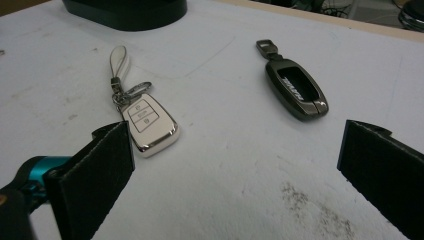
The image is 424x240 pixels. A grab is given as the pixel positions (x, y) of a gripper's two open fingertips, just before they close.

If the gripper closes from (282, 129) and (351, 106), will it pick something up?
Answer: No

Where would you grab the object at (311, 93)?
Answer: [[245, 83], [309, 67]]

